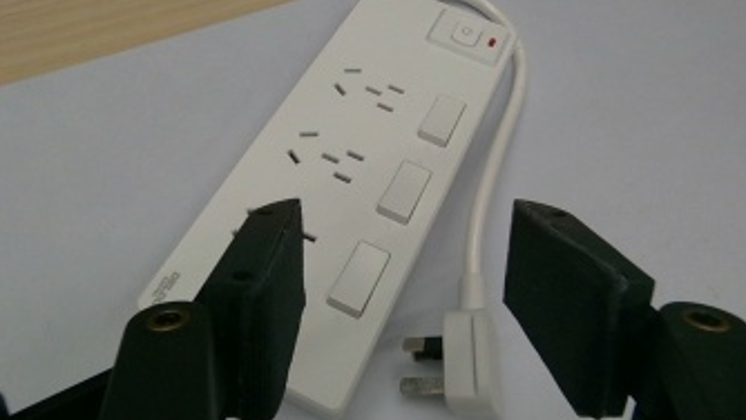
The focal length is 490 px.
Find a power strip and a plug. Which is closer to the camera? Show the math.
Power strip: at (358, 150), depth ≈ 21.5 cm
Plug: at (465, 345), depth ≈ 17.0 cm
Depths: 17.0 < 21.5
Closer: plug
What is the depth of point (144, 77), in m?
0.257
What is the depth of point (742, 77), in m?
0.283
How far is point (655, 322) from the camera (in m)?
0.075
